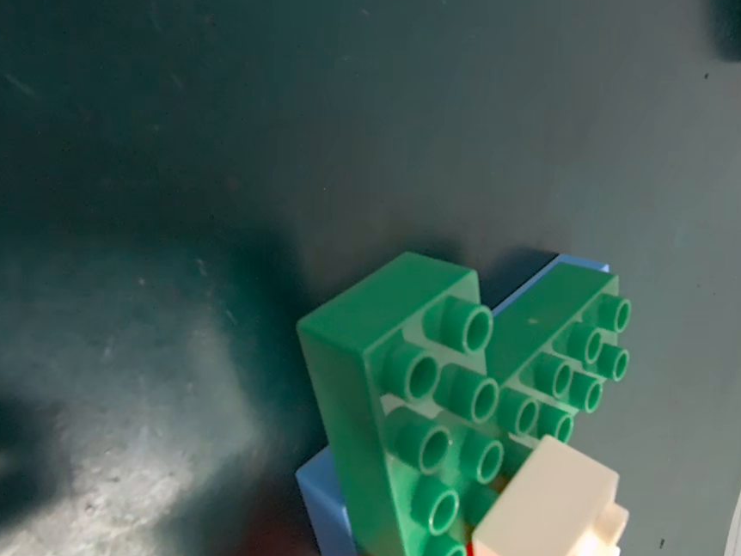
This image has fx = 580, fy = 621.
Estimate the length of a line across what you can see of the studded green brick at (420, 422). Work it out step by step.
Real size ≈ 3.5 cm
Edge pixels: (332, 447), (497, 401)
Size in pixels = sqrt((497 - 332)^2 + (447 - 401)^2) = 171 px
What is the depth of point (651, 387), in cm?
31.7
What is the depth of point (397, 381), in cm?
9.9
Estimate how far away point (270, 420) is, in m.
0.133
